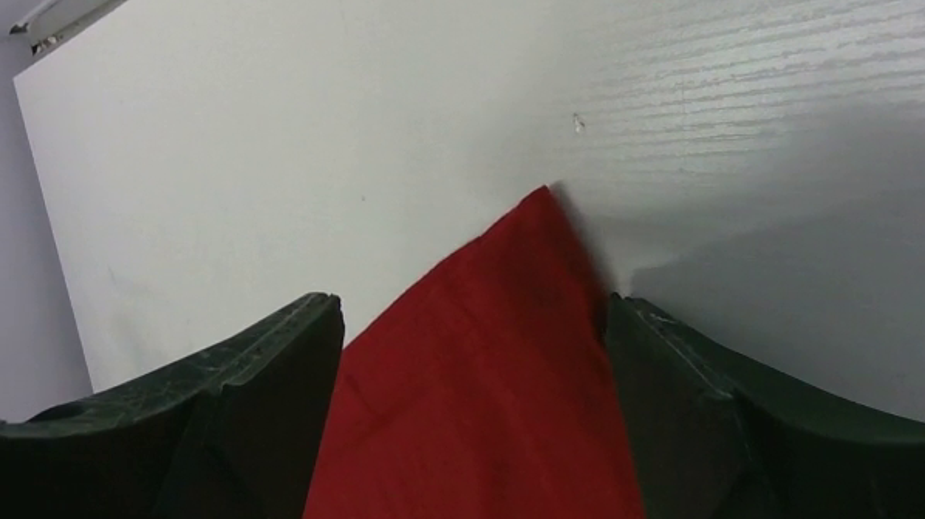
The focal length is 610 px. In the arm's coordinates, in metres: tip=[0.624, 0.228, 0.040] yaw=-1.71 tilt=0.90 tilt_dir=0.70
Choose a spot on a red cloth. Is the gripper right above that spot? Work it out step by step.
Red cloth: pixel (474, 442)
Where the gripper would land: (525, 236)
Error right in the image ≈ -0.018 m
Error up in the image ≈ -0.079 m
Image right, in the arm's axes = (cos(yaw), sin(yaw)) = (cos(-1.71), sin(-1.71)) = (-0.139, -0.990)
Image up, in the arm's axes = (-sin(yaw), cos(yaw)) = (0.990, -0.139)
Move = error right * image right + error up * image up = -0.018 * (-0.139, -0.990) + (-0.079) * (0.990, -0.139) = (-0.076, 0.029) m
Target = tip + move = (0.624, 0.228) + (-0.076, 0.029) = (0.548, 0.257) m
Length of the move = sqrt((-0.076)^2 + 0.029^2) = 0.081 m
Lined up (within 0.02 m)? 0.081 >= 0.02, so no
